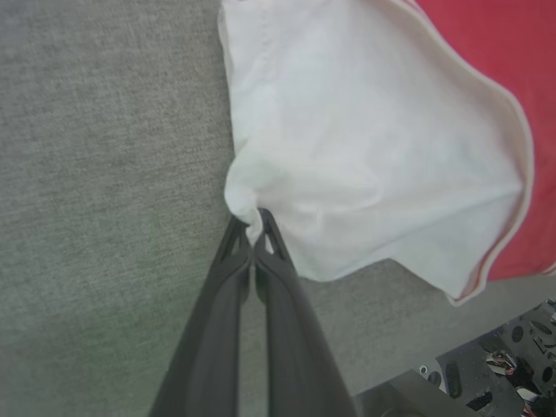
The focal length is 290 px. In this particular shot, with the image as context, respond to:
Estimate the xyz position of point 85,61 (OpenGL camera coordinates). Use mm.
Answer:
(-61, 47, -80)

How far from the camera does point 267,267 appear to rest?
7.8cm

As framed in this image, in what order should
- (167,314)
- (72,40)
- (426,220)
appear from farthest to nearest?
1. (426,220)
2. (167,314)
3. (72,40)

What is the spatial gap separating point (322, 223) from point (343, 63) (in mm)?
61

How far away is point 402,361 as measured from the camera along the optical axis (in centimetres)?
14.9

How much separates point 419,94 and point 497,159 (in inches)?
1.86

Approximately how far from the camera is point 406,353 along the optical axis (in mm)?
149

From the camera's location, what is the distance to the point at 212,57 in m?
0.09

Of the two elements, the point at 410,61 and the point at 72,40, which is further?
the point at 410,61

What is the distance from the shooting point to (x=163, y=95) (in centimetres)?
9.0

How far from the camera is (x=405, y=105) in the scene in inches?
4.76

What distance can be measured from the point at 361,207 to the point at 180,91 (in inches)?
3.13

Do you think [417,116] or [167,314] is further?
[417,116]

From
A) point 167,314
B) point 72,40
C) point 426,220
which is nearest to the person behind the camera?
point 72,40

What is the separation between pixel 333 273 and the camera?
12.0 cm

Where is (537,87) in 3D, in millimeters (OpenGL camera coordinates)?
(123, 57, -141)

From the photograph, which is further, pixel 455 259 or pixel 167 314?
pixel 455 259

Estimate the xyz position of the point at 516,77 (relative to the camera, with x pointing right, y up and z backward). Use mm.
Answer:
(110, 61, -137)

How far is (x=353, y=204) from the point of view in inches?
4.46

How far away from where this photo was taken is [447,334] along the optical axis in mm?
157

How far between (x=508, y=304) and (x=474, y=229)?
7.2 centimetres

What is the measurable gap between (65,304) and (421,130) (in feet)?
0.50

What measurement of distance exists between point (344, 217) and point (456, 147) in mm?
60
